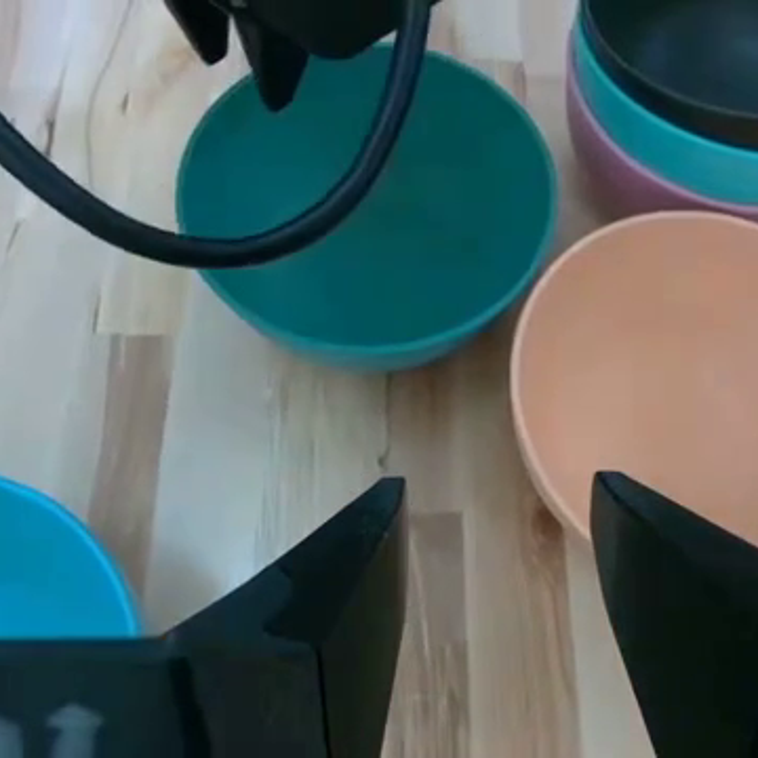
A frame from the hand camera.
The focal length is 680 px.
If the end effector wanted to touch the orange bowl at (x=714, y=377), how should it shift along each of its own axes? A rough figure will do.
Right: 12 centimetres, down: 5 centimetres, forward: 20 centimetres
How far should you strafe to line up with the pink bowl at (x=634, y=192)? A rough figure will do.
Right: 8 centimetres
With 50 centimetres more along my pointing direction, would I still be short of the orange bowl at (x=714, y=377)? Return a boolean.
False
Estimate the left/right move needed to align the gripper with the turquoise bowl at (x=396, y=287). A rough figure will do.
Left: 3 centimetres
